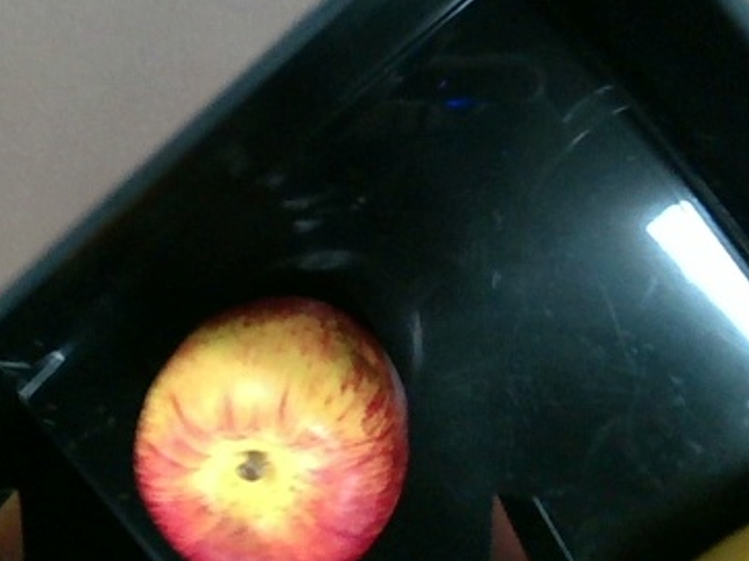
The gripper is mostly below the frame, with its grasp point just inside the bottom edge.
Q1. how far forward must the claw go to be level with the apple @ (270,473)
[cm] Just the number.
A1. 3.3

